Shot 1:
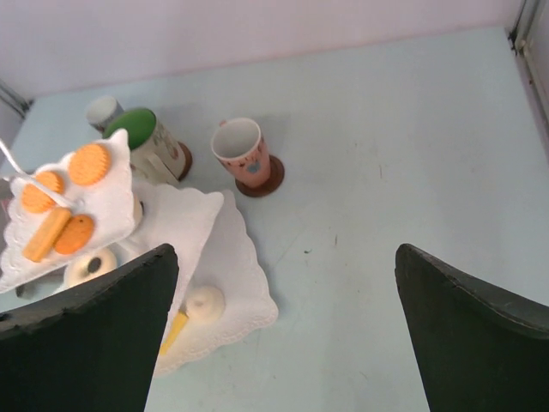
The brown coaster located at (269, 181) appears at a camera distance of 641 millimetres.
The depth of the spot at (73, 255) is 350 millimetres.
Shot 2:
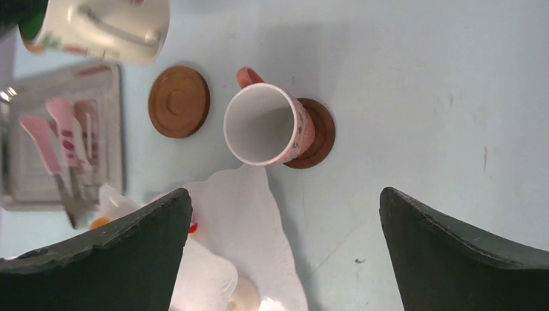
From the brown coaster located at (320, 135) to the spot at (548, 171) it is 238 millimetres.
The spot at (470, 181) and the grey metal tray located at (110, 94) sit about 557 millimetres from each other.
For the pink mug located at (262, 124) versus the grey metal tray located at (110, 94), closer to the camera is the pink mug.
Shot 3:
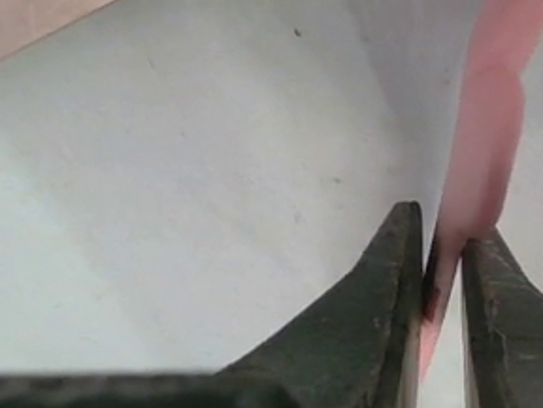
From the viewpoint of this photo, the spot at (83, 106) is 192 millimetres away.
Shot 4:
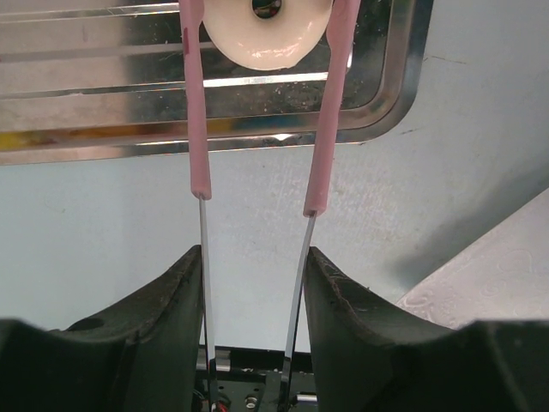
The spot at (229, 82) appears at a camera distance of 235 millimetres.
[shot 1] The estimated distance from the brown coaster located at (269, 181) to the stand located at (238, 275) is 172 millimetres.
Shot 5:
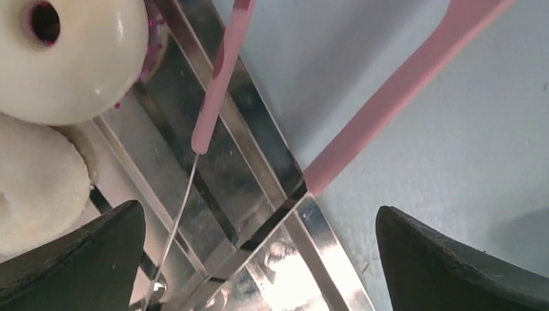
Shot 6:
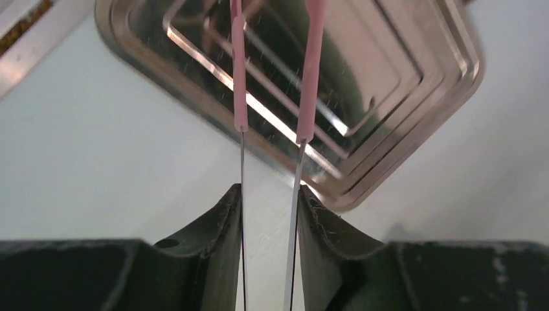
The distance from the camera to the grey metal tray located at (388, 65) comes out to 303 millimetres.
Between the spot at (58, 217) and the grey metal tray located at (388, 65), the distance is 377 millimetres.
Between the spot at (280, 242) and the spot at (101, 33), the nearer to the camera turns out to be the spot at (101, 33).
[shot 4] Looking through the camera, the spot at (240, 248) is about 315 millimetres away.
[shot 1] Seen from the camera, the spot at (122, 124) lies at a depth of 659 millimetres.
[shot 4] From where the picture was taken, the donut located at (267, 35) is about 177 millimetres away.
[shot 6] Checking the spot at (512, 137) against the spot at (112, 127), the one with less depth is the spot at (112, 127).
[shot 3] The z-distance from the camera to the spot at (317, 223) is 188 millimetres.
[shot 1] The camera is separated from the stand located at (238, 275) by 573 millimetres.
